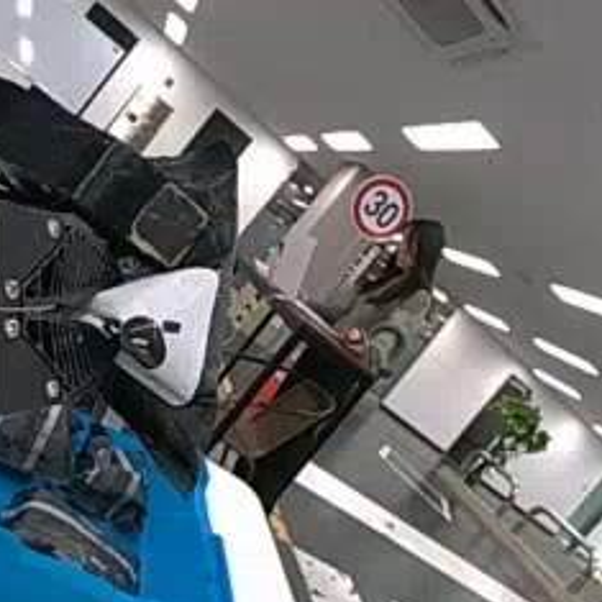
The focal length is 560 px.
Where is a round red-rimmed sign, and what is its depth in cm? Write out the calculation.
Pixel: (382, 206)
Opposite edges: (381, 175), (381, 239)
Size in pixels = 239 − 175 = 64 px
Physical size ≈ 43.3 cm
Depth = focal length × physical size ÷ size in pixels = 560 × 43.3 ÷ 64 = 378.9 cm
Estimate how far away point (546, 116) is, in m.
3.16
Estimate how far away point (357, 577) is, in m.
2.92
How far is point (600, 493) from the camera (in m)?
6.19
